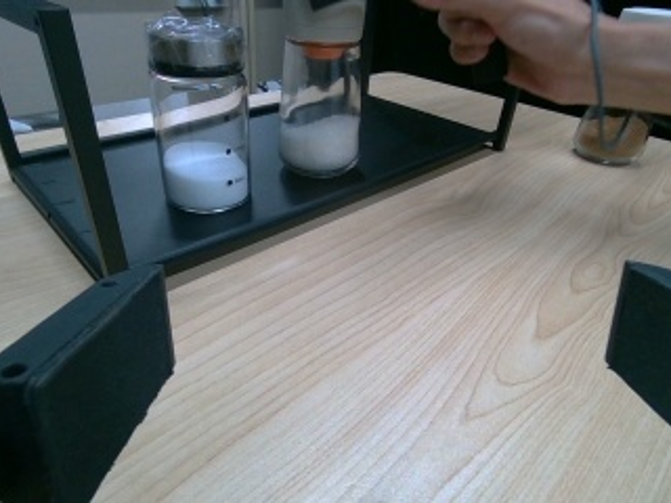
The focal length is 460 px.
is the spot at pixel (399, 193) behind the spot at pixel (420, 124) depth-wise
Answer yes or no.
no
need distance the spot at pixel (462, 149) to the spot at pixel (420, 124)
I need it in mm.
Roughly 87 mm.
Next, the distance between the spot at pixel (282, 166) and the spot at pixel (399, 193). I need it in mm.
Roughly 105 mm.
Give the 3D distance separating the spot at pixel (321, 258) and the spot at pixel (273, 359). I need it in mm.
Somewhere around 94 mm.
Tell me the distance from the viewpoint to the spot at pixel (321, 258). I need it in mm.
303 mm, roughly.
